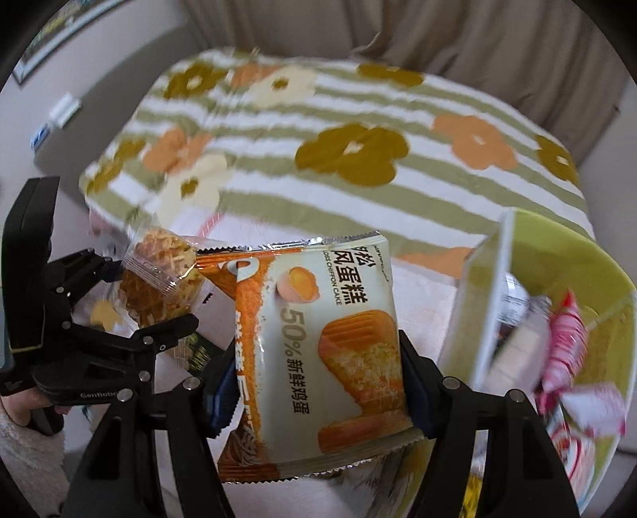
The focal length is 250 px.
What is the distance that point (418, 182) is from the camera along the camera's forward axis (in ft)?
1.760

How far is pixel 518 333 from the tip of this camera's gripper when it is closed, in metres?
0.151

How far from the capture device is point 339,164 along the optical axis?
1.862ft

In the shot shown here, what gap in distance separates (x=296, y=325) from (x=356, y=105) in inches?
32.26

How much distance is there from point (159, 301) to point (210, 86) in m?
1.089

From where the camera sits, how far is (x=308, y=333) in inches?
2.98

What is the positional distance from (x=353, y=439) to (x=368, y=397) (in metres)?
0.018

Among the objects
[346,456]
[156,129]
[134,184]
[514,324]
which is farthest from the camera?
[156,129]

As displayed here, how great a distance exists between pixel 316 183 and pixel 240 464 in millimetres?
555

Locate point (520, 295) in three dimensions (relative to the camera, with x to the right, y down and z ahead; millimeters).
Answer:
(177, 21, 159)

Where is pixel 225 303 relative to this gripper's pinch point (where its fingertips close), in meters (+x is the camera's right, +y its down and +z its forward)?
(-0.111, 0.001, 0.140)

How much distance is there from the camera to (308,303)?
0.079 meters

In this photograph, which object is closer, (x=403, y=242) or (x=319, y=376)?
(x=319, y=376)

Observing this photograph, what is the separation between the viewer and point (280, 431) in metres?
0.069

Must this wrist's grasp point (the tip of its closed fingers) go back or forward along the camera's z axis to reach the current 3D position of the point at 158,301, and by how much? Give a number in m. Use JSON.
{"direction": "forward", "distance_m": 0.022}

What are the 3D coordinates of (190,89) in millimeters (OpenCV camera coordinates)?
(-571, -803, 742)

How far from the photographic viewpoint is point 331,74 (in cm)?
72.8

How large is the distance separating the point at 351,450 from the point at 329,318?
0.051 metres

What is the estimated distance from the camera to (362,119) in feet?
2.070

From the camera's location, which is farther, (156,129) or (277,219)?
(156,129)

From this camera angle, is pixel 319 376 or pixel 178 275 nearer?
pixel 319 376

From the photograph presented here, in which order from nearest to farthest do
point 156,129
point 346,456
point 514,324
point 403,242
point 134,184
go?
point 346,456, point 514,324, point 403,242, point 134,184, point 156,129

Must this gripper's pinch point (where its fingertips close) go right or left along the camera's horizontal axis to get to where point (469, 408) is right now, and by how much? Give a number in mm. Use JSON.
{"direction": "right", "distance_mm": 44}

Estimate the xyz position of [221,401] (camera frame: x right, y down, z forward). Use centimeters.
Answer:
(-3.3, 4.4, 7.0)

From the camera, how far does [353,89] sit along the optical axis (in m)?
0.695

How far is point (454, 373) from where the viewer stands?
0.497 feet
